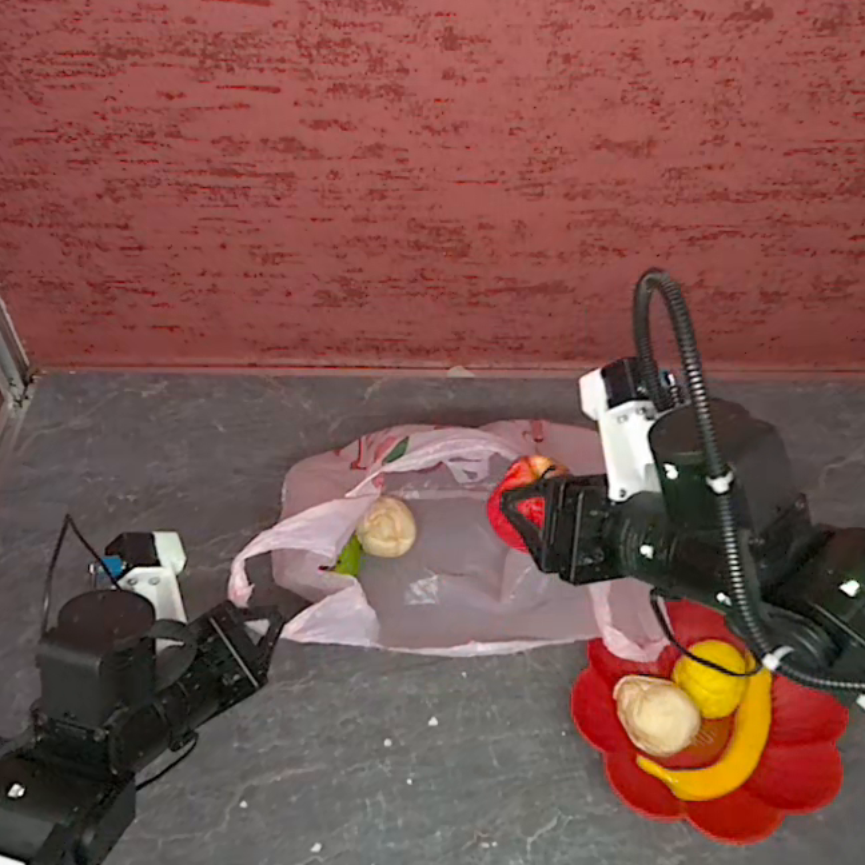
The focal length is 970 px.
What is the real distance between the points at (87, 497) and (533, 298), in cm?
57.6
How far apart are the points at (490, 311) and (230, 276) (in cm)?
31.6
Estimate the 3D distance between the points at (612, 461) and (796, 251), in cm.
62.8
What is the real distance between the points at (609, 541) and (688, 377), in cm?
16.9
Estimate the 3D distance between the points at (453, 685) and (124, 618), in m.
0.45
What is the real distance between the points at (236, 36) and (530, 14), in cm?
28.0
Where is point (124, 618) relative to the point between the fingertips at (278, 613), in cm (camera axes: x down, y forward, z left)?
-2.6, -19.0, 6.3
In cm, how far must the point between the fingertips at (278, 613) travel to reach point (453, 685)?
25.6
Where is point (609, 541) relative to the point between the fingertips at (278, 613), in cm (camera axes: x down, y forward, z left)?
-7.0, -15.3, -23.9
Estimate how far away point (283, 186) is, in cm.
105.4
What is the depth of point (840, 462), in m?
1.15
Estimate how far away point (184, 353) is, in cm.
125.3
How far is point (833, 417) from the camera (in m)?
1.20
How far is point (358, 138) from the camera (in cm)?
100.3
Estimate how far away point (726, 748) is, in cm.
90.8
